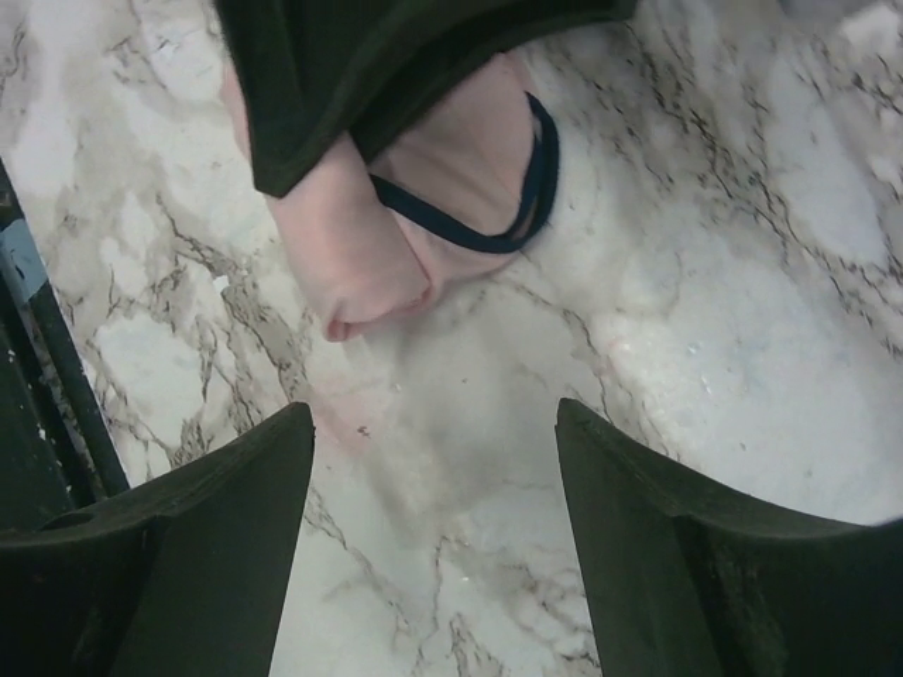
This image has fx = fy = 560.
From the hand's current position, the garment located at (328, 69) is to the left.
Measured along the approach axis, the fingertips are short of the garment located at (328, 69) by 7 centimeters.
